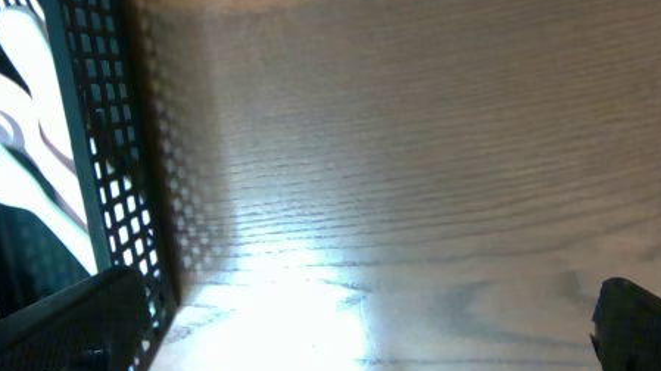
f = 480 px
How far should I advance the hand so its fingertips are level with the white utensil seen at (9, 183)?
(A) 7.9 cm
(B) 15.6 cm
B
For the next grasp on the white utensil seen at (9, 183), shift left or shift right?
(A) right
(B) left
B
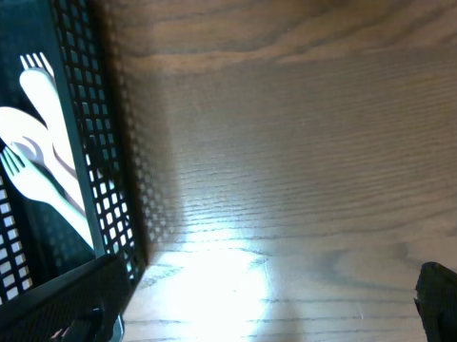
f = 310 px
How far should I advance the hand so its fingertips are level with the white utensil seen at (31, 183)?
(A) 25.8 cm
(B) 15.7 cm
B
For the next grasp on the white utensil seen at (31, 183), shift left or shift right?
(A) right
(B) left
B
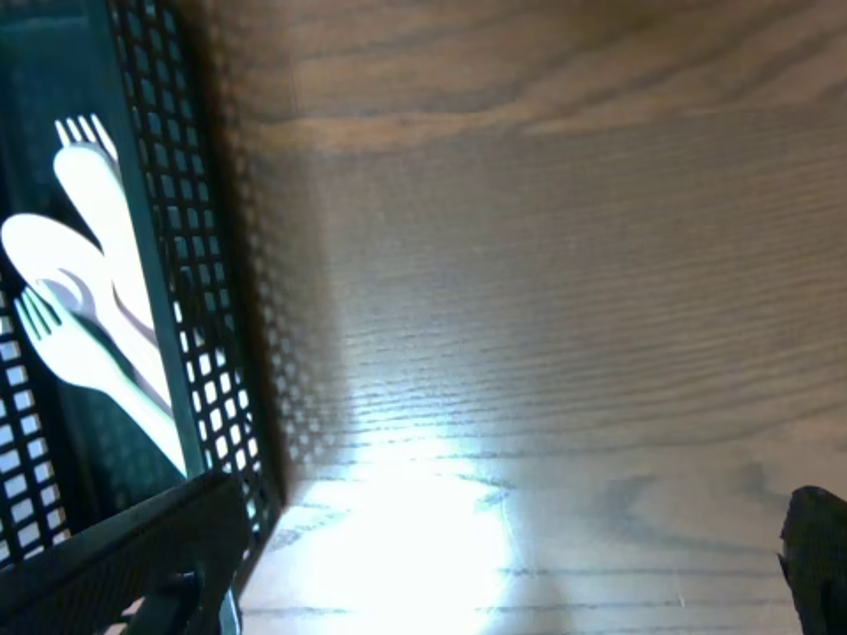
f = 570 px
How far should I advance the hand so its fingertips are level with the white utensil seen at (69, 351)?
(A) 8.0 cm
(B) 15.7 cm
B
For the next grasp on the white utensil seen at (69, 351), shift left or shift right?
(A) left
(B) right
A
